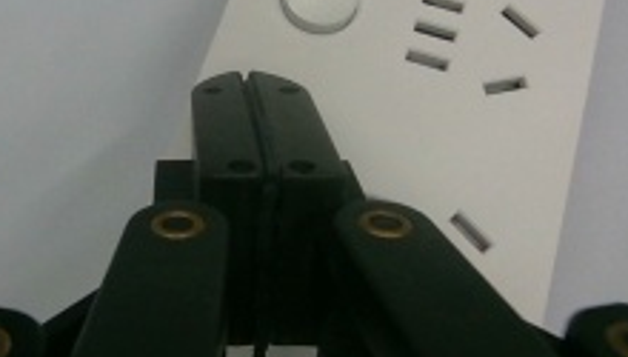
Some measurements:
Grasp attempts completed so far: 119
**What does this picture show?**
It shows a black robot gripper in front of a pale panel that has small rectangular slots and a round raised part.

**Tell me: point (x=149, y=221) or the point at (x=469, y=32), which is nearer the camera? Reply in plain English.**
Looking at point (x=149, y=221) and the point at (x=469, y=32), what sits nearer the lens is point (x=149, y=221).

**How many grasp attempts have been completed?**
119 grasp attempts

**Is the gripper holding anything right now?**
No, its jaws are closed together with nothing visible between them.

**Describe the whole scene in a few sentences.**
A dark gripper with two jaws reaches in from the bottom of the view, with brass-coloured rings at its joints. Beyond it is a flat, off-white panel with several short rectangular slots and a round, raised piece near the top edge. The panel is set against a plain, pale grey background.

